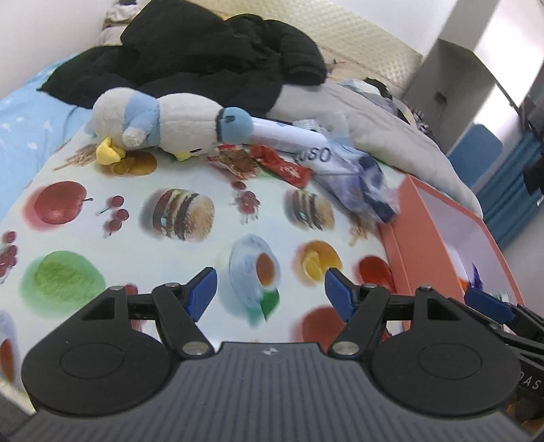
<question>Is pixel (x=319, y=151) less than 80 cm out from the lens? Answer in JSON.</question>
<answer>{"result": true}</answer>
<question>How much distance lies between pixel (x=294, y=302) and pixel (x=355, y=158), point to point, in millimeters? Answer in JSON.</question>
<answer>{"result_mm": 295}</answer>
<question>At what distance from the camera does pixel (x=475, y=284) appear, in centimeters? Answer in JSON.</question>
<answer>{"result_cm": 38}</answer>
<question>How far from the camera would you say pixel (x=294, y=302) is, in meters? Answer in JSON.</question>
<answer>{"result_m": 0.30}</answer>
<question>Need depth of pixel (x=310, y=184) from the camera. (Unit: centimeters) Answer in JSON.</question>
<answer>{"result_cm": 49}</answer>
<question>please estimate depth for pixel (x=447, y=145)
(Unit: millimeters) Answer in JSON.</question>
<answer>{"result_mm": 1638}</answer>
